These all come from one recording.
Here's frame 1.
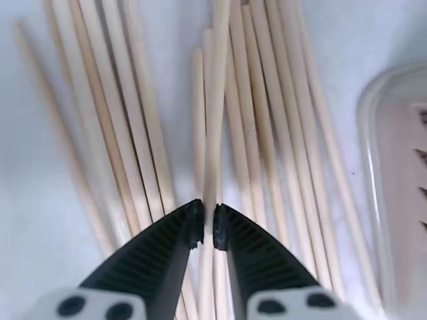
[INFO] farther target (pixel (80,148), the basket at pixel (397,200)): basket at pixel (397,200)
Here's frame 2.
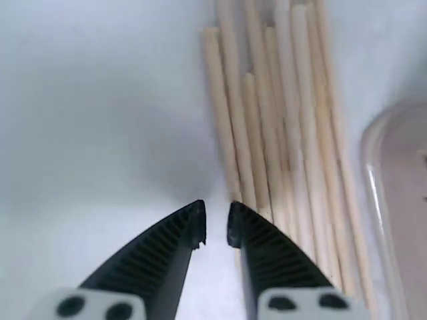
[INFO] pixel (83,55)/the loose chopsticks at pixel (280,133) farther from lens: loose chopsticks at pixel (280,133)
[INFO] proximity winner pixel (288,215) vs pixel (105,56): pixel (105,56)
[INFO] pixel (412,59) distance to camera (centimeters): 14.2
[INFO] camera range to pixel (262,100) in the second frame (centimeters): 13.5
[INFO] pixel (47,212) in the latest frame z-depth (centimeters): 13.2
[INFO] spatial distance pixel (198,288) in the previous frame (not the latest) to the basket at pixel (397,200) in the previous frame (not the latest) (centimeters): 11.1
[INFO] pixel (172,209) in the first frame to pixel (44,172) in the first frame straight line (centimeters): 5.8
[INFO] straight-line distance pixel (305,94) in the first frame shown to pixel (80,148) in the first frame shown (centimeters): 10.3
